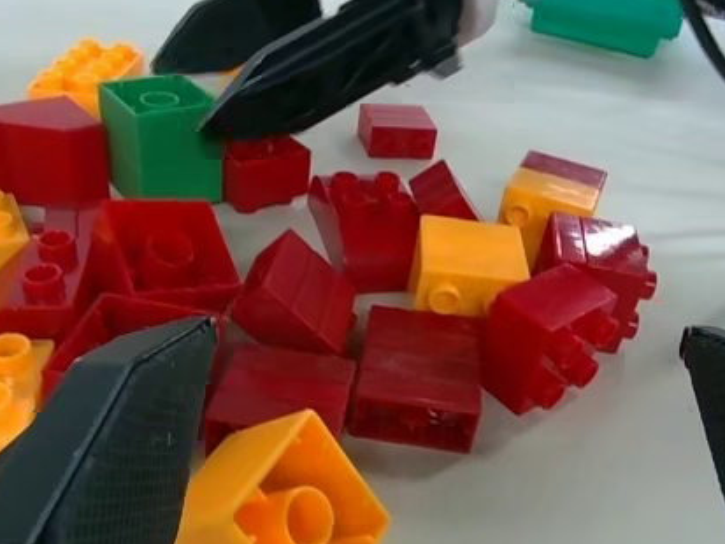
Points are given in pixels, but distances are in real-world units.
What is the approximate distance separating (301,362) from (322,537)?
5.4cm

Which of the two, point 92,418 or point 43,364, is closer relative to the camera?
point 92,418

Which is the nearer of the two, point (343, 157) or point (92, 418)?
point (92, 418)

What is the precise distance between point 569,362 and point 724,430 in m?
0.097

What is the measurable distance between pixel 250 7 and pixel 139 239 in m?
0.134

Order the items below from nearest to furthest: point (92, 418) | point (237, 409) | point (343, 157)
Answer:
1. point (92, 418)
2. point (237, 409)
3. point (343, 157)

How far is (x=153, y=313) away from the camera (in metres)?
0.173

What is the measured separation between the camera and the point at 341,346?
0.193 m

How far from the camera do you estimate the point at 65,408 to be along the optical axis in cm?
7.1

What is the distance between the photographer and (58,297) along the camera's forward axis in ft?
0.563

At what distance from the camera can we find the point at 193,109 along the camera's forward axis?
0.759ft

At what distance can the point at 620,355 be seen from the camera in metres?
0.228

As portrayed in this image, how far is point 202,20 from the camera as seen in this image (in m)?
0.287

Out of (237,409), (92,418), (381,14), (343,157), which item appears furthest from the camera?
(343,157)

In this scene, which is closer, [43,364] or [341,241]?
[43,364]

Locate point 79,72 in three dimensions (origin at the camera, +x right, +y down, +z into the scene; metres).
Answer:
(-0.113, -0.080, 0.287)

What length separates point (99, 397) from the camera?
71mm

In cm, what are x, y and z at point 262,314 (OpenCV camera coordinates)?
(-2.6, 1.1, 18.4)

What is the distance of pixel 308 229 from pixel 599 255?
0.336ft

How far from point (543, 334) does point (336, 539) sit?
0.251ft

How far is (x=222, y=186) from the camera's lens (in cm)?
25.1

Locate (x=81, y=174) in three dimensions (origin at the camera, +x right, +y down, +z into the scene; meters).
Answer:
(-0.094, -0.033, 0.240)

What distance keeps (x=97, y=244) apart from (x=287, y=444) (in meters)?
0.092
